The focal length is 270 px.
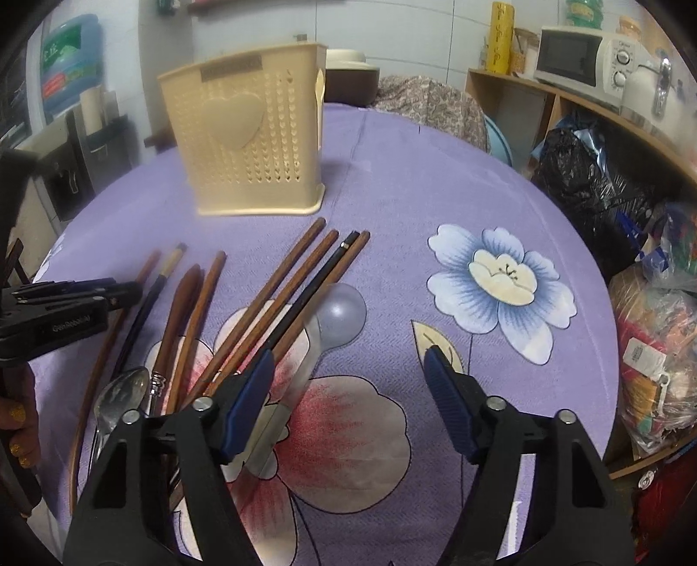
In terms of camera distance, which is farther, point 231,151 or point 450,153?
point 450,153

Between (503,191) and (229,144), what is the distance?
317 mm

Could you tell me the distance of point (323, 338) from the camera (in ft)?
0.509

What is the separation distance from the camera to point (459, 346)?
0.496 feet

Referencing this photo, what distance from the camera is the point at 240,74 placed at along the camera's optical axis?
0.465 ft

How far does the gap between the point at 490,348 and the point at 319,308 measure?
11.3 cm

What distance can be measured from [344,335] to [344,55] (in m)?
0.743

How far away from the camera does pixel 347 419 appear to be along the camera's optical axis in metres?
0.122

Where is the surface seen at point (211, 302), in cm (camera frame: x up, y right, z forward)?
(-1.5, -9.7, 17.0)

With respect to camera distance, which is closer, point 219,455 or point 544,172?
point 219,455

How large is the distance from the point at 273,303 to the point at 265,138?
13.2cm

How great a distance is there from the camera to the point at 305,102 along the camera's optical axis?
0.542 ft

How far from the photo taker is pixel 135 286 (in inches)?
6.19

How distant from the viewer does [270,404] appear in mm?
126

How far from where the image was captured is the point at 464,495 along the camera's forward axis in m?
0.090

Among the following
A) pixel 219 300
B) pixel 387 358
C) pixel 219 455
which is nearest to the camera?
pixel 219 455

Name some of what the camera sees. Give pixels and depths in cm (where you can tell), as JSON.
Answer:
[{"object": "cream perforated utensil holder", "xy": [248, 143], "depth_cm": 18.9}, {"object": "metal spoon", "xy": [121, 392]}, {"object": "clear plastic spoon", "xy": [340, 308]}, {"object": "microwave", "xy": [574, 57]}, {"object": "black bag", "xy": [597, 183]}]

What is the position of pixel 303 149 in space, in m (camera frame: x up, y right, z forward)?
(0.106, -0.037, 0.196)
